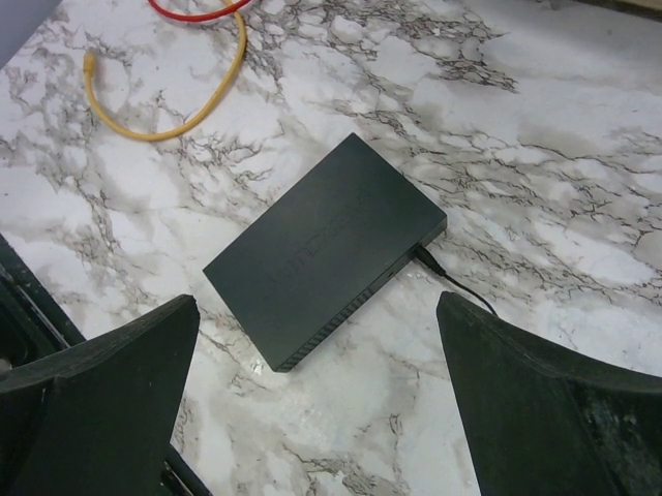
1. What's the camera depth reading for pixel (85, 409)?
3.2 inches
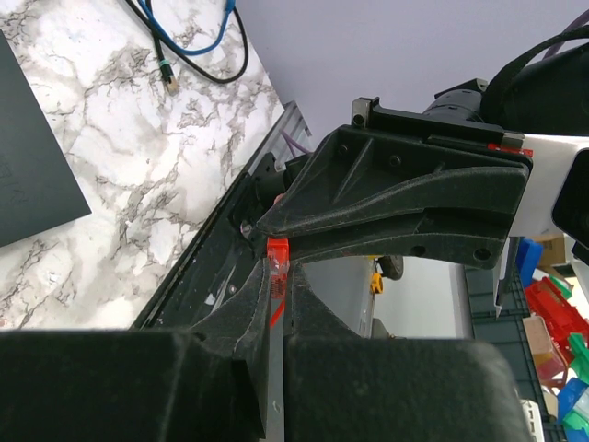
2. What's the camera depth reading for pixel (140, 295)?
14.7 inches
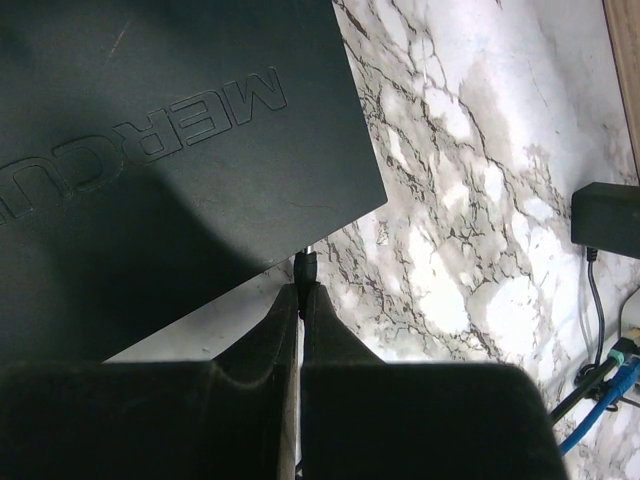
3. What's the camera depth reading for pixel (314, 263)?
5.6 inches
